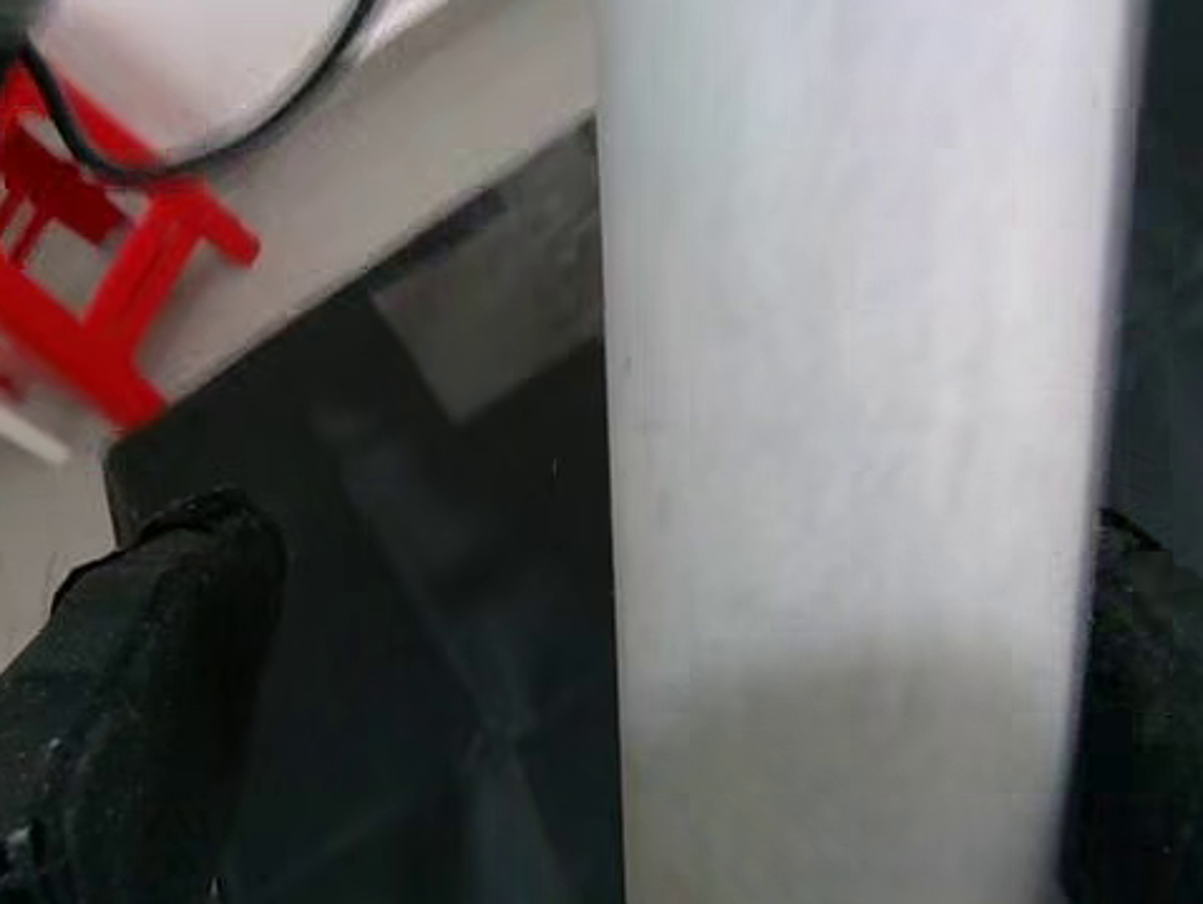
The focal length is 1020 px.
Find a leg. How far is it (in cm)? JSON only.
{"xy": [856, 459], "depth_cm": 6.2}
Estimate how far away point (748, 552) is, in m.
0.065
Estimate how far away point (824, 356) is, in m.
0.061
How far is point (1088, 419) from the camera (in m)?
0.068
